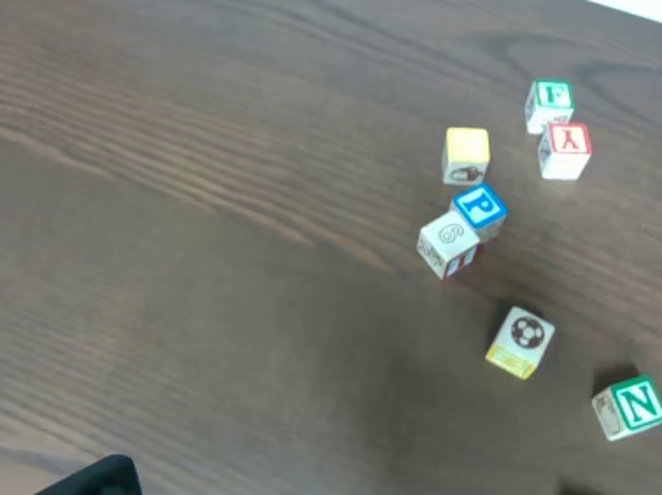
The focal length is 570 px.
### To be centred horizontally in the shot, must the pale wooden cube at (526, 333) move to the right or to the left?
left

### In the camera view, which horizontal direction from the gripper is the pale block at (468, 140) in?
right

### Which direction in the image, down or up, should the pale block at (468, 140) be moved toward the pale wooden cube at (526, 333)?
down

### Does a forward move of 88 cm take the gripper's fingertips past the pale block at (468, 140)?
Yes.

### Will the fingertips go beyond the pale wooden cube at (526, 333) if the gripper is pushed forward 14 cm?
No.

